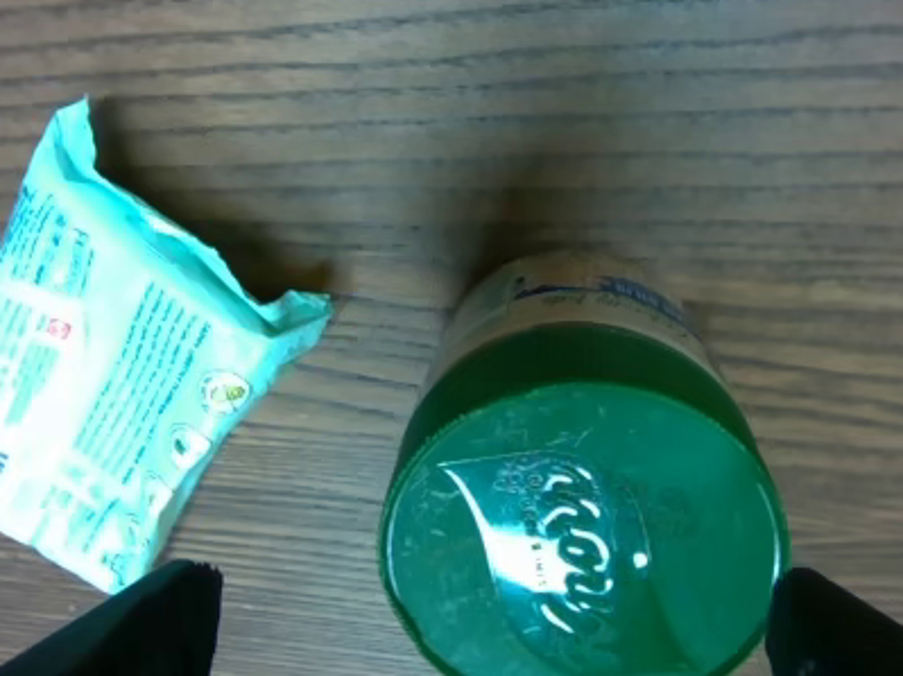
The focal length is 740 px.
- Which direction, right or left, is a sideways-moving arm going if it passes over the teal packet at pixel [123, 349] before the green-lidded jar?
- right
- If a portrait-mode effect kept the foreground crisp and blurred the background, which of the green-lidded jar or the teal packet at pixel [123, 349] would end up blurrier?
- the teal packet
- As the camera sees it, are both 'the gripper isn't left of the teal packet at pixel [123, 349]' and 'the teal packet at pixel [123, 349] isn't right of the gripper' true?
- yes
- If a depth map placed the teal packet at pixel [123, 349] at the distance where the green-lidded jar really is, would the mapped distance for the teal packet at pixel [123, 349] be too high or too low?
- too low
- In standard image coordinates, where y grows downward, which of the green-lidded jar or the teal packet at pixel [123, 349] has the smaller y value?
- the teal packet
